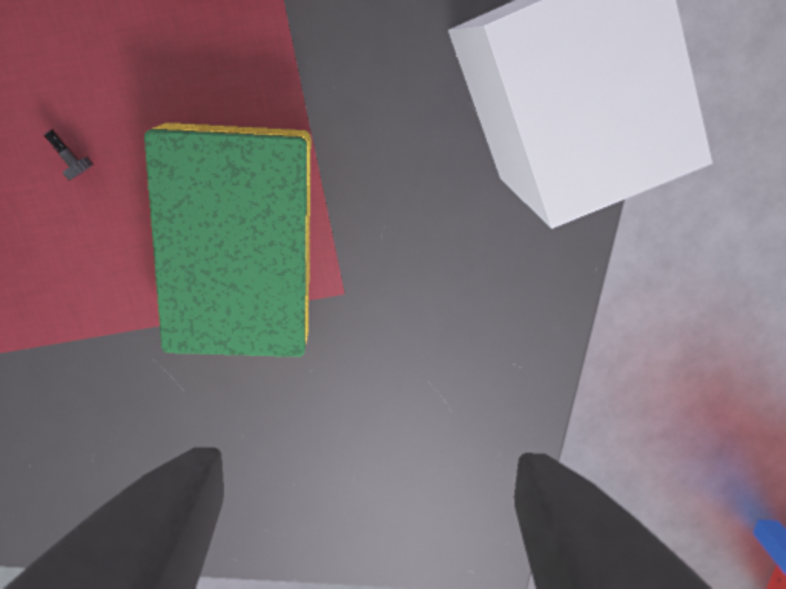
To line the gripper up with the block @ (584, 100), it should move 7.4 cm to the right and 4.5 cm up.
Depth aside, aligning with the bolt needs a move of 14.8 cm to the left and 1.4 cm up.
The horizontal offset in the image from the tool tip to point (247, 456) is 8.0 cm to the left.
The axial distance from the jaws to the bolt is 23.4 cm.
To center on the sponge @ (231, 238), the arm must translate left.
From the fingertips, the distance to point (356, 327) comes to 26.5 cm.
